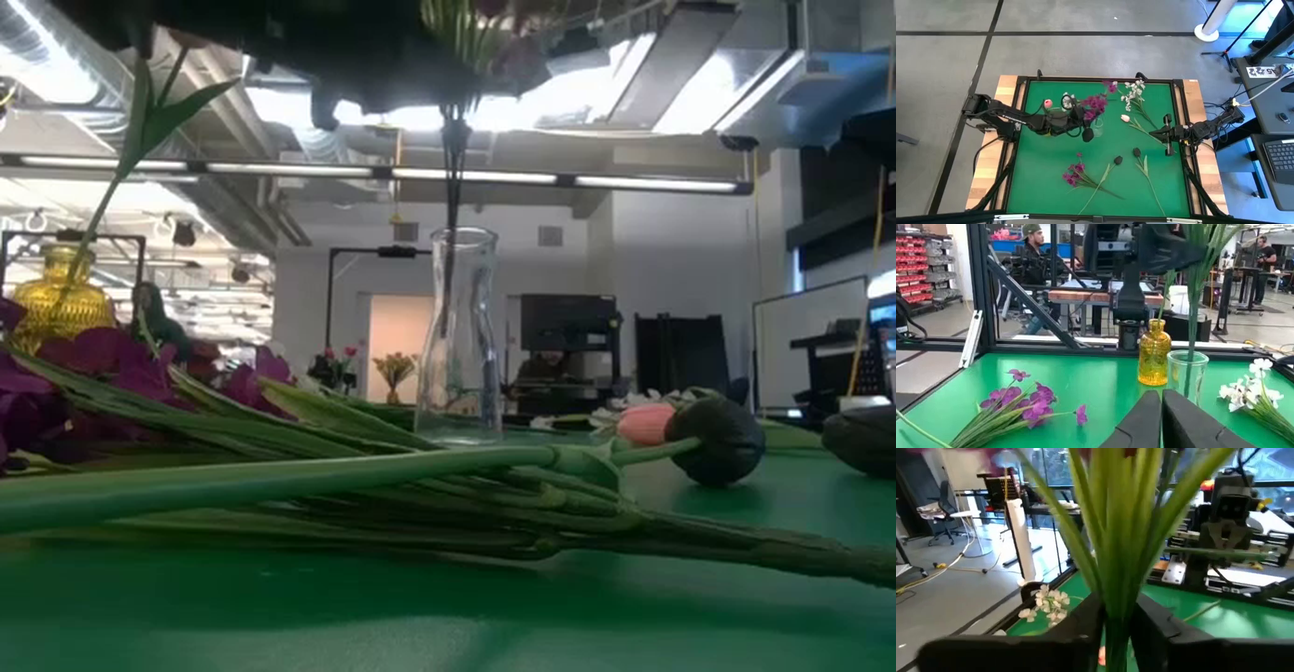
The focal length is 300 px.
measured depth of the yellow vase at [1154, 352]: 582mm
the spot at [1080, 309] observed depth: 2209mm
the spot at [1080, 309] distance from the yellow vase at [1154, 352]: 1658mm
